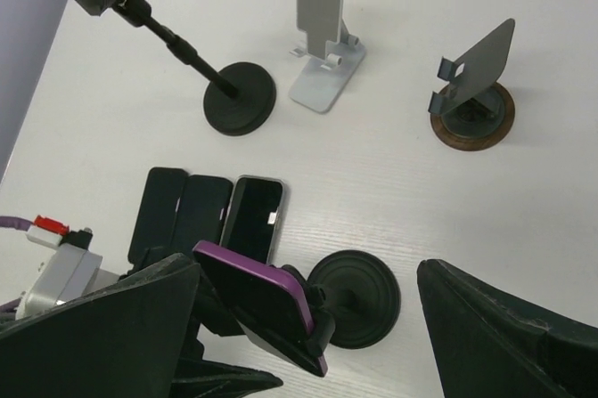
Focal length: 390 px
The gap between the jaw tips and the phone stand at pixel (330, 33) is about 38 cm.
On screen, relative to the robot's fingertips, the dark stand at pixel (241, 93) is higher.
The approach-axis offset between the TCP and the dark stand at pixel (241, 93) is 40 cm.
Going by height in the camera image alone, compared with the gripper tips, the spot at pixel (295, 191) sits higher.
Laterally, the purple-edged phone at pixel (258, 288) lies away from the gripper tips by 3 cm to the left.
